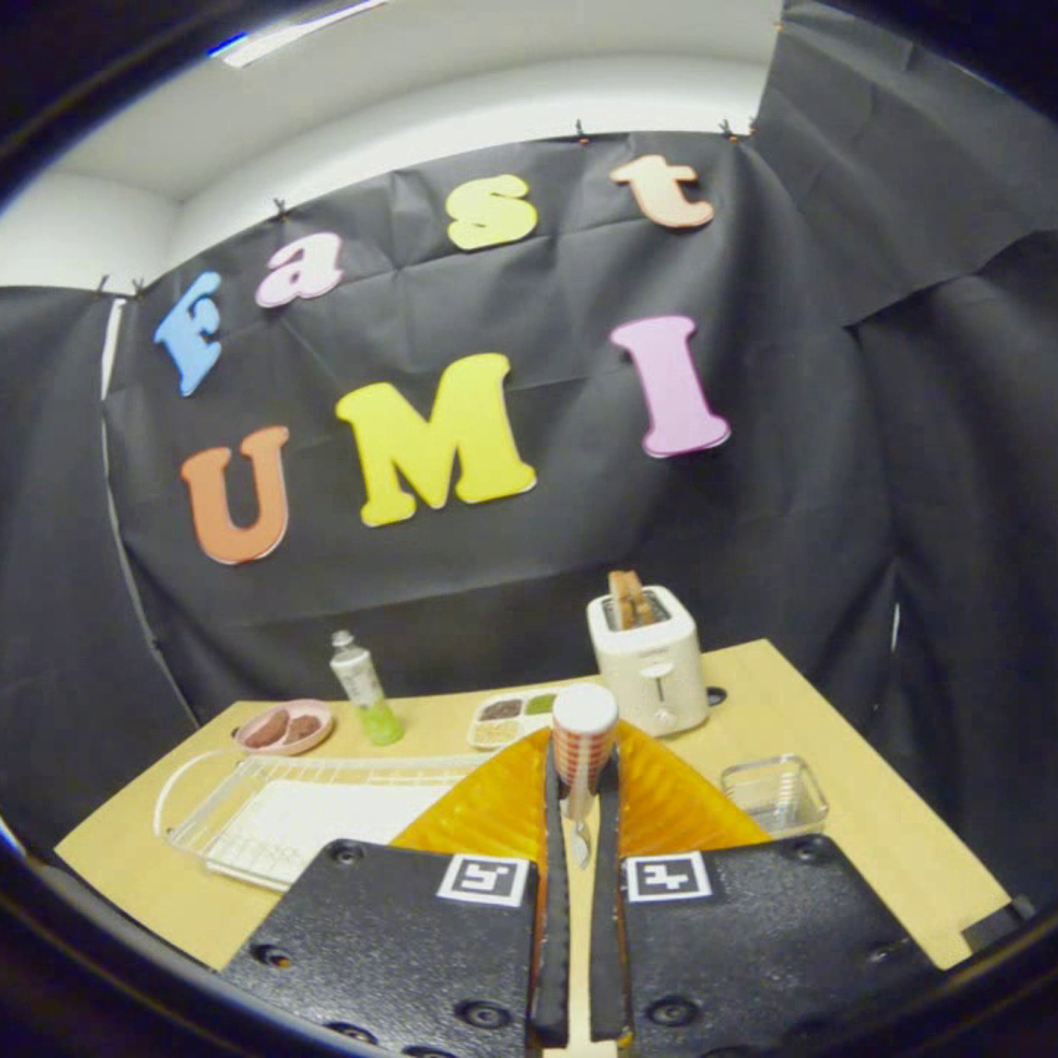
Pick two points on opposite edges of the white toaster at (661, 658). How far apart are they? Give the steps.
Real size ≈ 11.9 cm
Opposite edges: (601, 674), (698, 649)
Apparent size = √((698 − 601)² + (674 − 649)²) = 100 px
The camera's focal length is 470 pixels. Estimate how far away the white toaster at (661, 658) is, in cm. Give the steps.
Distance = focal length × real size ÷ apparent size = 470 × 11.9 ÷ 100 = 55.9 cm
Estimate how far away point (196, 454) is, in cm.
77.0
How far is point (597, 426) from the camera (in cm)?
82.0
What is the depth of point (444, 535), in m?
0.836
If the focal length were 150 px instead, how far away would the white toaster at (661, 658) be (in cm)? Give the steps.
Distance = focal length × real size ÷ apparent size = 150 × 11.9 ÷ 100 = 17.9 cm
